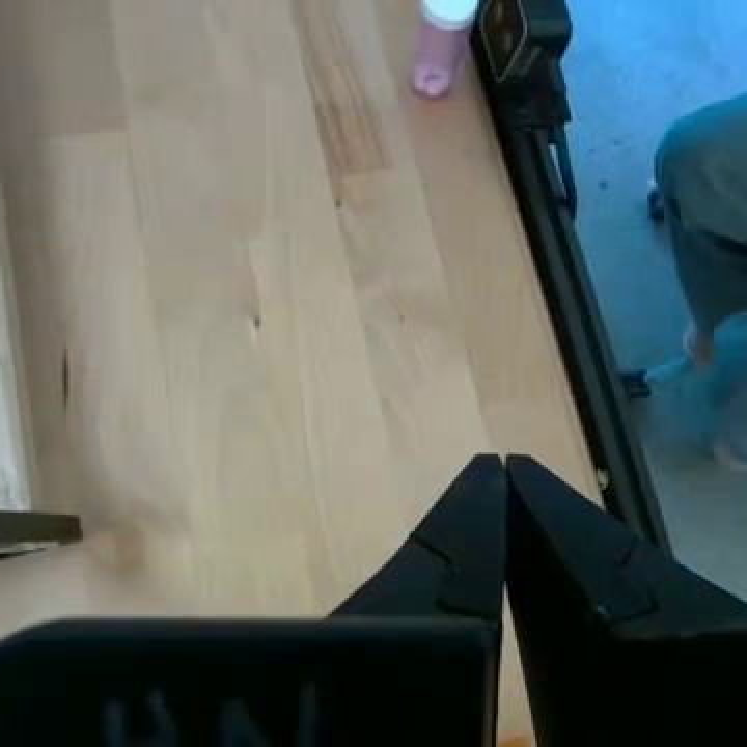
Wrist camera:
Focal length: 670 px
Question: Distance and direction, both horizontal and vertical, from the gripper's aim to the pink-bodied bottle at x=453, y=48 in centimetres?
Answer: left by 0.3 centimetres, up by 9.8 centimetres

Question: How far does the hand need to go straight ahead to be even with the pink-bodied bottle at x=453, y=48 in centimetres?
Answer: 28.0 centimetres

